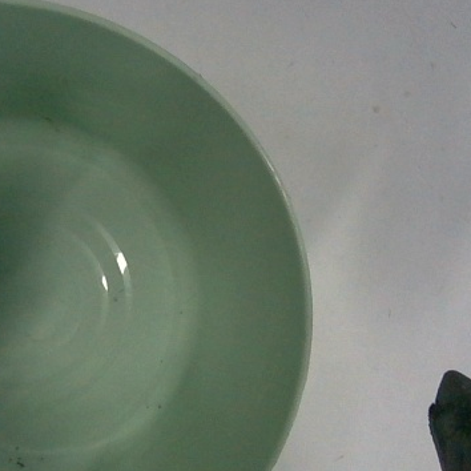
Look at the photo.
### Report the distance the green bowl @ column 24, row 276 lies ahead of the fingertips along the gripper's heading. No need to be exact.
The green bowl @ column 24, row 276: 4 centimeters.

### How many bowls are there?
Just one

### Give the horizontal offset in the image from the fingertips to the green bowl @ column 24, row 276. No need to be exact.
Best guess: 5 centimeters left.

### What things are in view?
A green bowl, a pale surface, and a dark gripper tip

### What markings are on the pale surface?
It has a few small, faint brownish specks.

